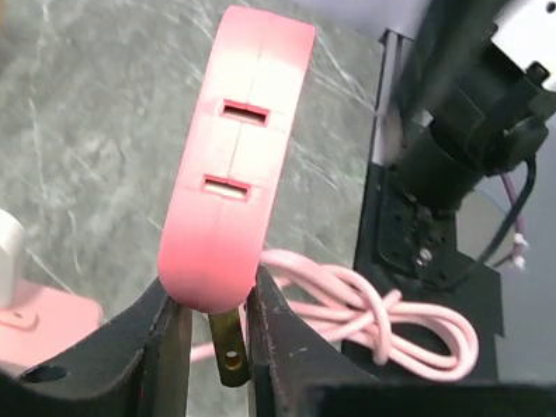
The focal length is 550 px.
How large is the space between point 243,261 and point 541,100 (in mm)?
335

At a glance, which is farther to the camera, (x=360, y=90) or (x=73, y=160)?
(x=360, y=90)

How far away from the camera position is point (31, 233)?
320 mm

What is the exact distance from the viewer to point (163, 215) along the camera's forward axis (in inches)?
14.52

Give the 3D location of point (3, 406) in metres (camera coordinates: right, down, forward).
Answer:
(-0.018, 0.013, 0.035)

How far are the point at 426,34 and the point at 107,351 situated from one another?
0.217 ft

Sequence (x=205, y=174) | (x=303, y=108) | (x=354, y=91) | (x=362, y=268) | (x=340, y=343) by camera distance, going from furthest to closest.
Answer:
1. (x=354, y=91)
2. (x=303, y=108)
3. (x=362, y=268)
4. (x=340, y=343)
5. (x=205, y=174)

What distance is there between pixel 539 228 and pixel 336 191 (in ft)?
0.72

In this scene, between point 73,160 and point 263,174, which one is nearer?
point 263,174

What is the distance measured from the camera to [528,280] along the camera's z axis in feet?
1.56

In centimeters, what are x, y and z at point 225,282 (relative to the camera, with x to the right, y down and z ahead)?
(-0.9, 1.2, 9.0)

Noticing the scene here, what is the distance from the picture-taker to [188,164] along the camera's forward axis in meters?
0.09

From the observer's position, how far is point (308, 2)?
26.83 inches

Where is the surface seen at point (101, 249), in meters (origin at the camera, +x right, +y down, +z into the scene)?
(-0.109, 0.025, 0.333)

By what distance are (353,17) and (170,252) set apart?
65.9 cm

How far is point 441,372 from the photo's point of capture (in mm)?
345

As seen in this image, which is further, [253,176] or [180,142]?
[180,142]

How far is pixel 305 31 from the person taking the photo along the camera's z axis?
9.2 cm

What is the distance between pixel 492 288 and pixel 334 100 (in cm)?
22.8

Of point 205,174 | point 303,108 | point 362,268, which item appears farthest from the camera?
point 303,108

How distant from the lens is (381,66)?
634mm

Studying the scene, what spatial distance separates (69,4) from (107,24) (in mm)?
38

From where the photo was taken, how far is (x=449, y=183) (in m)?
0.44
